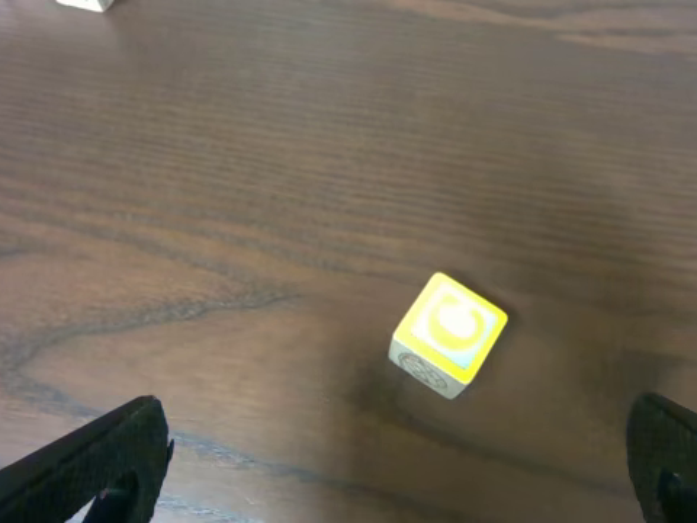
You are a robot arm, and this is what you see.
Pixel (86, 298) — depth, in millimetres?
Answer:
196 millimetres
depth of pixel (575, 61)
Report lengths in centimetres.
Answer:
25.2 centimetres
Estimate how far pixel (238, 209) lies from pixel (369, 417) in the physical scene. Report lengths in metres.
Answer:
0.105 metres
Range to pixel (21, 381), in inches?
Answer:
7.2 inches
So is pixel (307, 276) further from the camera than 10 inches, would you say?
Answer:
No
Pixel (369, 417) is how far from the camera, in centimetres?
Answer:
17.4 centimetres
